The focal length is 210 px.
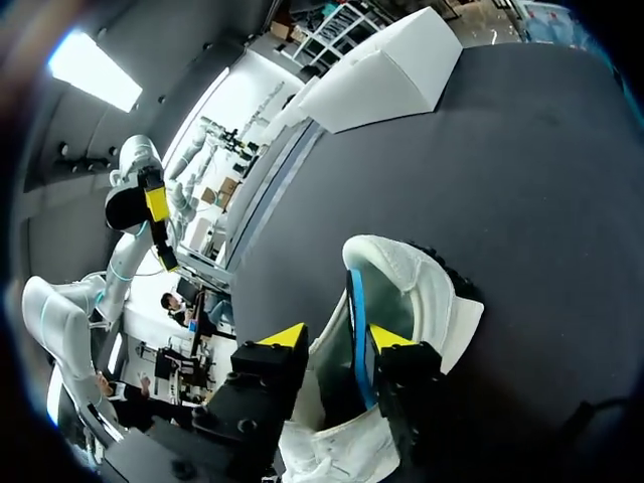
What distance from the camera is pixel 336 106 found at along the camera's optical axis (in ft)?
1.38

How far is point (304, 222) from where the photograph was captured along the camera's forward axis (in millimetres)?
468

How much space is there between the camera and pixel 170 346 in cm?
378.9

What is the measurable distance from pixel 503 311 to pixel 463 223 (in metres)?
0.10

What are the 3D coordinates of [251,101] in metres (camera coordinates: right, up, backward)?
(-1.801, 3.068, -3.376)

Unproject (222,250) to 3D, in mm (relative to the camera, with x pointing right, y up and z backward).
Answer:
(-1416, -29, -2354)

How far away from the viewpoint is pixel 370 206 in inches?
12.36

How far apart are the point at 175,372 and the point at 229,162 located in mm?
4425

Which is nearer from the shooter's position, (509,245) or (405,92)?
(509,245)

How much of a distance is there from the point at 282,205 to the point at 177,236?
1289mm

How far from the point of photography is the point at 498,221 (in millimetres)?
158

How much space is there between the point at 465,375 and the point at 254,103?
16.095 feet

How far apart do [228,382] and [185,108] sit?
5004mm

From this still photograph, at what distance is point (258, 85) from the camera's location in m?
3.28

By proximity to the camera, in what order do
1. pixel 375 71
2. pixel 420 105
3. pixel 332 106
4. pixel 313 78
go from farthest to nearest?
1. pixel 313 78
2. pixel 332 106
3. pixel 420 105
4. pixel 375 71

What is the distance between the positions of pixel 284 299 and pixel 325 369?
281 mm

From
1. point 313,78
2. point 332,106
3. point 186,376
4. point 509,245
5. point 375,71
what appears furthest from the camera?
point 186,376

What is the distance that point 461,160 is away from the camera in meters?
0.21

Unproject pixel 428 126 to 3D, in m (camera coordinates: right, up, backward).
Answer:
(0.148, 0.197, -0.280)

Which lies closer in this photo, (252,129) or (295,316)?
(295,316)

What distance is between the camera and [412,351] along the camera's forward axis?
8.0cm

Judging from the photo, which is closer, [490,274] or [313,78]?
[490,274]

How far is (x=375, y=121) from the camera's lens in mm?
407
